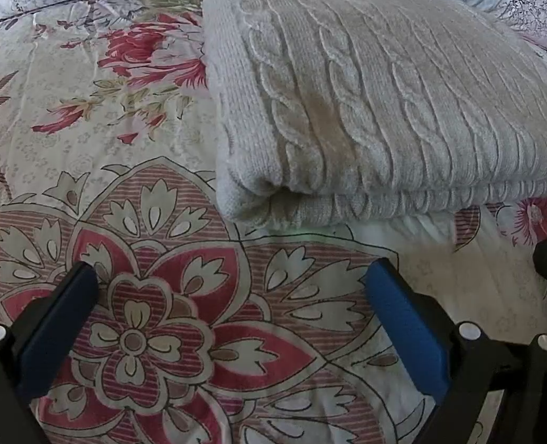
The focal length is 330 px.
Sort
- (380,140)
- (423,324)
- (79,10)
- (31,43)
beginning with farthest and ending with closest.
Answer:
(79,10)
(31,43)
(380,140)
(423,324)

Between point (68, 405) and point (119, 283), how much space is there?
0.052m

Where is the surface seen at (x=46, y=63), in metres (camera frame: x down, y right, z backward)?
(-0.115, -0.169, -0.177)

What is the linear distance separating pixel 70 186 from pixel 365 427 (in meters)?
0.158

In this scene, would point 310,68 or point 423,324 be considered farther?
point 310,68

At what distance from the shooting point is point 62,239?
116mm

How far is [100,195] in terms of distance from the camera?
128mm

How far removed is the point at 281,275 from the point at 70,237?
0.289ft

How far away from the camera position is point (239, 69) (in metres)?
0.112

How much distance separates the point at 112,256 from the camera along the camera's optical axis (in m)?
0.115

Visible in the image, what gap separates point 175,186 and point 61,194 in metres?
0.056

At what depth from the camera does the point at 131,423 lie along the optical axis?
8.6cm

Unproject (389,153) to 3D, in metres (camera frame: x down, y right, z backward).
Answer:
(-0.023, 0.042, -0.109)

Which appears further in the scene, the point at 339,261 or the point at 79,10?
the point at 79,10

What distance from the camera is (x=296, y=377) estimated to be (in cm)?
9.9

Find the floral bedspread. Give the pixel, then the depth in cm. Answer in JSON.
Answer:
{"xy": [23, 158], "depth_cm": 13.5}

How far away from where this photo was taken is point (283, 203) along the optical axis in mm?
113

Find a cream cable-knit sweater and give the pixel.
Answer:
(381, 105)

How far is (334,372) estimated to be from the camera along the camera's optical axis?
0.331ft
